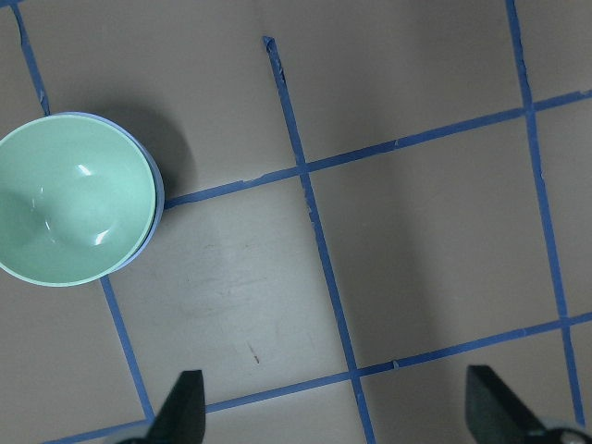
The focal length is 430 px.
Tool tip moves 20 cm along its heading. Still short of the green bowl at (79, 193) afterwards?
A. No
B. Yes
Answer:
B.
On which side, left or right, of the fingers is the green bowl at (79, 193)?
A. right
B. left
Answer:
B.
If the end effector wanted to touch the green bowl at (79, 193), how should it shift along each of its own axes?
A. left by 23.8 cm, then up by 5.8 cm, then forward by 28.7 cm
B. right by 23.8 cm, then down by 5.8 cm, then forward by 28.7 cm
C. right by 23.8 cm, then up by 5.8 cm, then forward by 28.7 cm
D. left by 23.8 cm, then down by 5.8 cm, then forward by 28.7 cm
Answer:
A.
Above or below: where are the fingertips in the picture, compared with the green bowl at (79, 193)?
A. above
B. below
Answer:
B.
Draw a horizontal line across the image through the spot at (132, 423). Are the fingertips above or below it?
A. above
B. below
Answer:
A.
